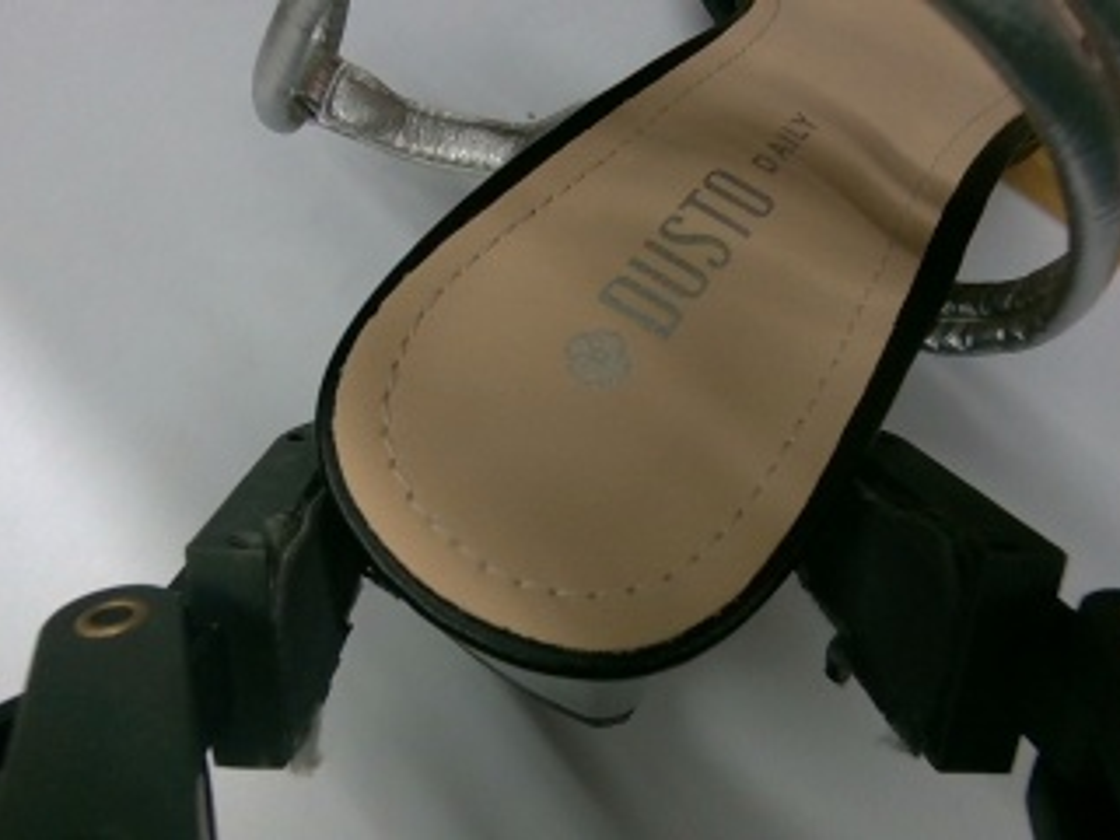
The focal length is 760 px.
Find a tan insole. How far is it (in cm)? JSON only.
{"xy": [610, 365], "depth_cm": 8.0}
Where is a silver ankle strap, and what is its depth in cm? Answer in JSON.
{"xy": [316, 89], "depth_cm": 12.5}
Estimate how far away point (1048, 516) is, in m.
0.138
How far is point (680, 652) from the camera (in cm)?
6.7
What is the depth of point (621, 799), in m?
0.124
